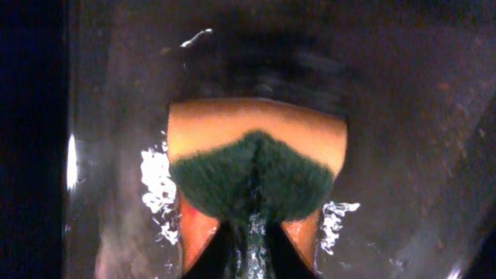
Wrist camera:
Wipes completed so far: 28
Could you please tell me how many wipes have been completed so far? So far, 28 wipes have been completed.
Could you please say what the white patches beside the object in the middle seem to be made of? They seem to be made of soapy foam or bubbles.
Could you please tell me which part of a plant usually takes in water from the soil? The roots.
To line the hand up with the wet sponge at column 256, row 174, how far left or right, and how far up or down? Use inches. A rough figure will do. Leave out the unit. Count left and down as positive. (+0, -1)
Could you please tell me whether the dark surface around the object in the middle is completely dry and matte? No, it looks wet and shiny.
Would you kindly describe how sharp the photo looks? It is rather blurry.
